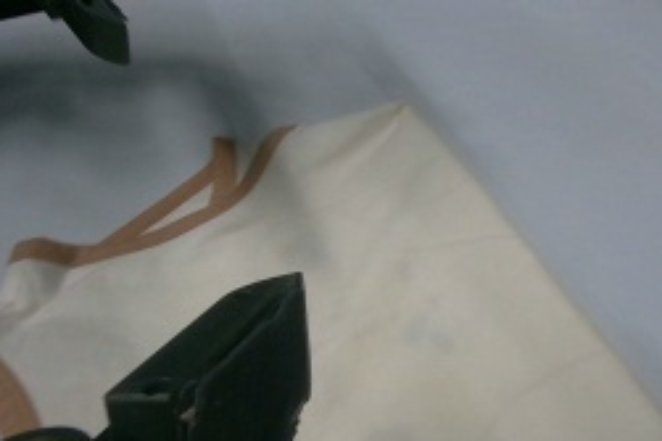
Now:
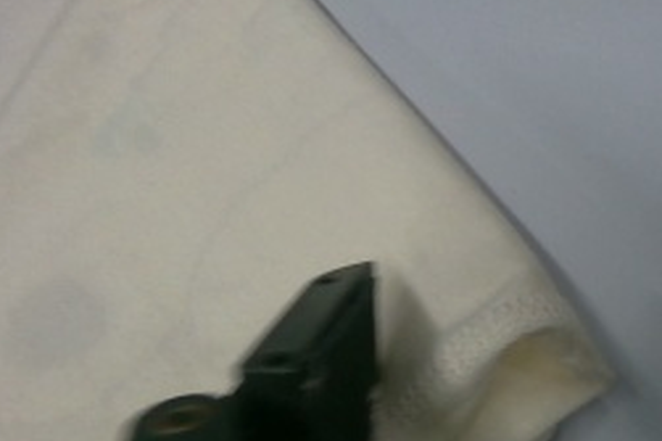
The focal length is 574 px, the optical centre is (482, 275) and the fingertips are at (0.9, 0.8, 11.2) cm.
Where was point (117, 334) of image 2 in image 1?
out of view
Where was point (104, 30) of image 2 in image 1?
[406, 258]
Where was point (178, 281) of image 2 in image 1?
out of view
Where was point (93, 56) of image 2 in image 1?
[401, 276]
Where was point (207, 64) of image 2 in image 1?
[482, 300]
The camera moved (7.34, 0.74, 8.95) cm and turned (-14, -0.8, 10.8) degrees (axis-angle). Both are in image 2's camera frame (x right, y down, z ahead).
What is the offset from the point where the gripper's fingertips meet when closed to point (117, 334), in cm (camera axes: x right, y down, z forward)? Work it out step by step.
In image 1: out of view, so can't triangulate
Estimated depth ~ 12.1 cm
Right of the camera = (x - centre x) * depth / focal length = (117 - 482) * 12.1 / 574 = -7.7 cm
Down from the camera = (y - centre y) * depth / focal length = (334 - 275) * 12.1 / 574 = 1.2 cm
From the fingertips = (right, down, depth) - fingertips = (-7.7, 1.2, 12.1) - (0.9, 0.8, 11.2) = (-8.6, 0.4, 0.9) cm
If I closed now, would that point be between the fingertips? no
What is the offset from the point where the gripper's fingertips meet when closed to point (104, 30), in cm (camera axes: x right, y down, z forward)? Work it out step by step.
In image 1: (406, 258)
Lens distortion: small
With the camera's turn undone = (406, 258) rotated by (14, 0.8, -10.8) degrees = (396, 129)
Shift in x = 396 - 104 = 292 px
Pixels from centre = 396 - 482 = -86 px
Depth = (focal length * move right - pixels from centre * move ahead) / shift = (574 * 7.34 - (-86) * 8.95) / 292 = (4213.16 - (-769.7)) / 292 = 4982.86 / 292 = 17.1 cm
Right of the camera ~ -11.4 cm
Down from the camera ~ -7.4 cm
From the fingertips = (right, down, depth) - fingertips = (-11.4, -7.4, 17.1) - (0.9, 0.8, 11.2) = (-12.3, -8.2, 5.9) cm
If I closed now, would that point be between the fingertips? no
